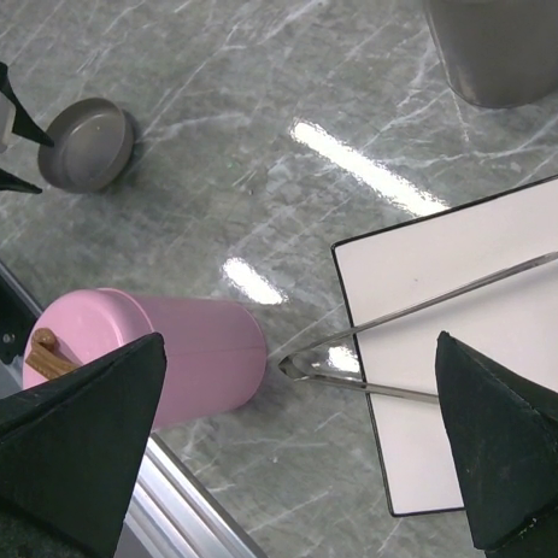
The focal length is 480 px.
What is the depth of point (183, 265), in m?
0.475
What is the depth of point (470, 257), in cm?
35.2
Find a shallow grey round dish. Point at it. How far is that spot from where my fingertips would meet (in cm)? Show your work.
Where the fingertips would meet: at (297, 345), depth ≈ 14.9 cm
Shallow grey round dish: at (92, 135), depth ≈ 54.1 cm
Ahead = object depth - fingertip depth = 54.1 - 14.9 = 39.2 cm
Right of the fingertips ≈ -25.0 cm
Down from the fingertips ≈ -19.2 cm
Total distance = sqrt(ahead^2 + right^2 + down^2) = sqrt(39.2^2 + (-25.0)^2 + (-19.2)^2) = 50.3 cm
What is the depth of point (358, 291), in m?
0.378
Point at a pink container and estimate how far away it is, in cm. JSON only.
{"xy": [215, 340], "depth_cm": 36.4}
